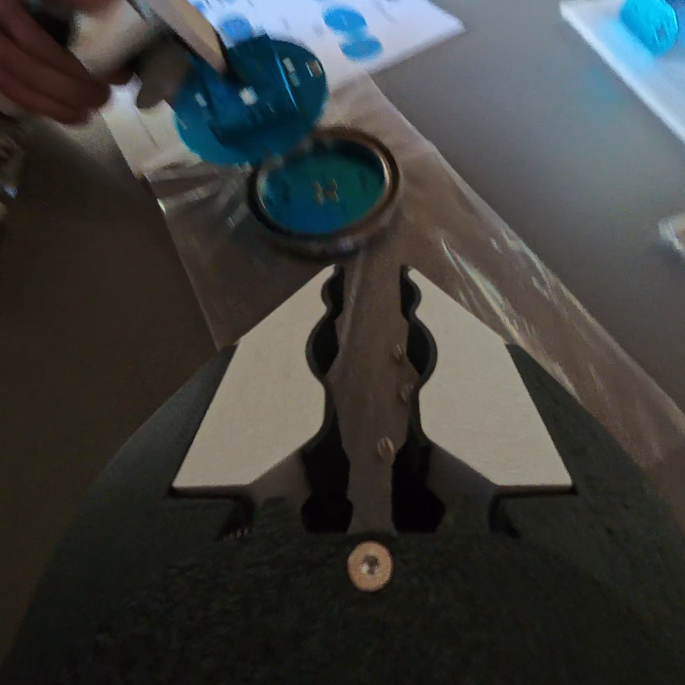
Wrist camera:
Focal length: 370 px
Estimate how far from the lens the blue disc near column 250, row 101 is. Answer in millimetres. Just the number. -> 172
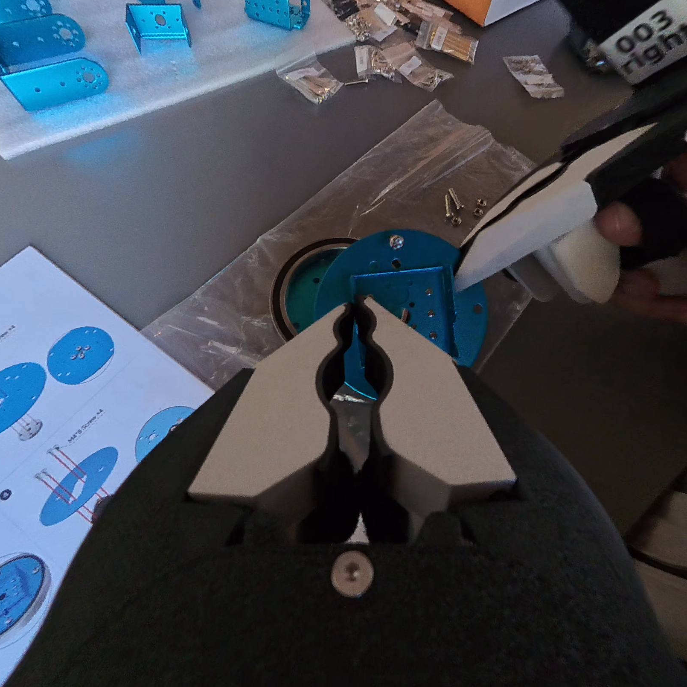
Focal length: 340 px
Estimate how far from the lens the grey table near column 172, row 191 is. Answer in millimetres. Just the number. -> 258
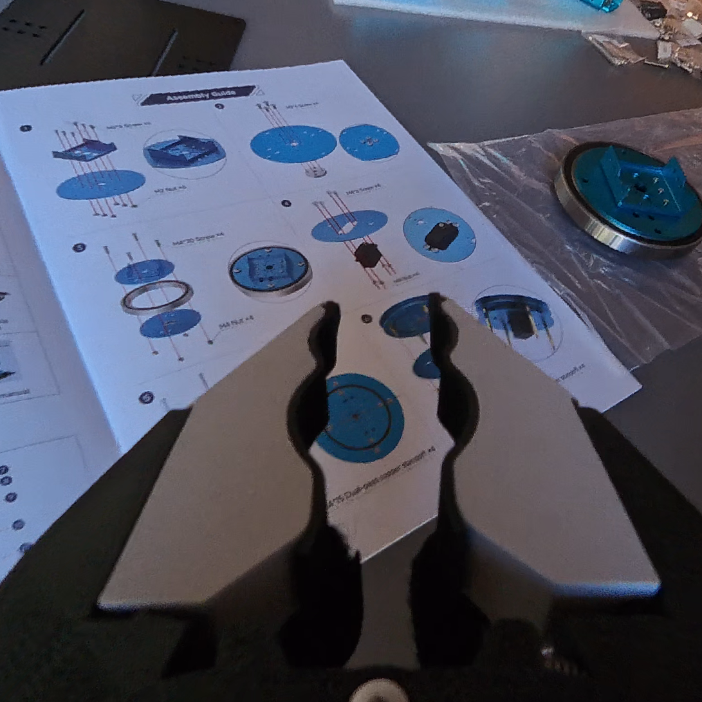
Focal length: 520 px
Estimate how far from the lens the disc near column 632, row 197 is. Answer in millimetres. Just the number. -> 290
